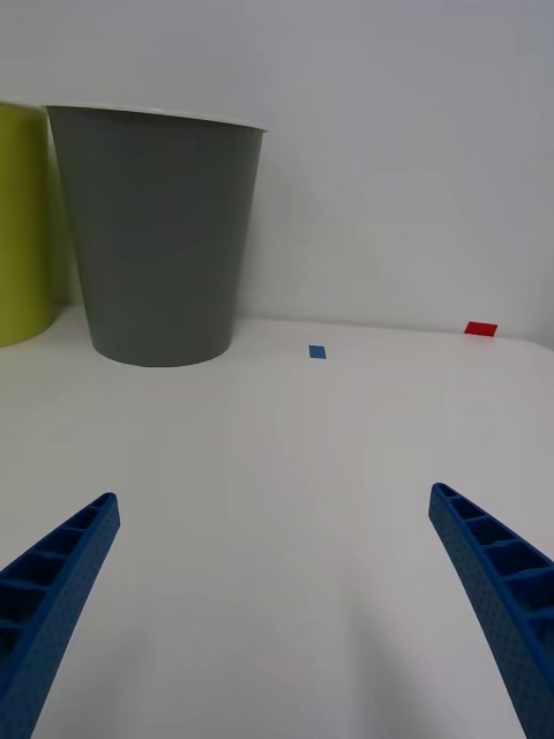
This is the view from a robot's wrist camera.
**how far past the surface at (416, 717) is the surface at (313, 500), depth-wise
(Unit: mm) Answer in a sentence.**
I'd say 117mm.

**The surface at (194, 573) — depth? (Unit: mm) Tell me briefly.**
241mm, roughly.

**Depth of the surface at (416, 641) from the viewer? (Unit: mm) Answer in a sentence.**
It's 216mm away.

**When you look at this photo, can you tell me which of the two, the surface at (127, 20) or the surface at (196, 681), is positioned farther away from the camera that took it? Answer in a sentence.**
The surface at (127, 20) is the more distant one.

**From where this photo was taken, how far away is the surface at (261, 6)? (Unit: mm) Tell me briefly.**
Close to 471mm.

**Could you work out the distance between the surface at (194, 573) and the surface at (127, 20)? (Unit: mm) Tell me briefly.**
Approximately 546mm.

